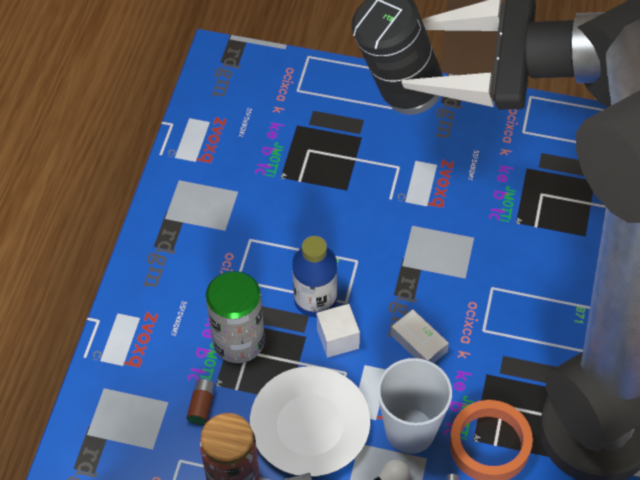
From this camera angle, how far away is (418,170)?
1885mm

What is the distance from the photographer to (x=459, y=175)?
1880mm

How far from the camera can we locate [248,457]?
1.550m

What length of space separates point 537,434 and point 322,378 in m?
0.271

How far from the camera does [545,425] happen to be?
5.381 ft

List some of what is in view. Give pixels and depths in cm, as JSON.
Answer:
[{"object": "battery", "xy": [201, 401], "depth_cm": 166.9}]

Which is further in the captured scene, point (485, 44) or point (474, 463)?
point (485, 44)

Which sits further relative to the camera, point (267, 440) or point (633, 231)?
point (267, 440)

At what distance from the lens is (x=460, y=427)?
1650 mm

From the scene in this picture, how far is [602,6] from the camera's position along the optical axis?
2980mm

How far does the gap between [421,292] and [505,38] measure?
0.369 m

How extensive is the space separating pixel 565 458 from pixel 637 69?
51.0 centimetres

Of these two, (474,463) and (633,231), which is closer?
(633,231)

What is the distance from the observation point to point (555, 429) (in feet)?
5.366

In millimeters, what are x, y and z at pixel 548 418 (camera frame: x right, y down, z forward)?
(273, 213, 1643)

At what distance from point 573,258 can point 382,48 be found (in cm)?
43.6

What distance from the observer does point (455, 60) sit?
272.6 cm

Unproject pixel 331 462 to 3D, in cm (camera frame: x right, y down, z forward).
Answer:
(1.4, 26.5, 163.8)
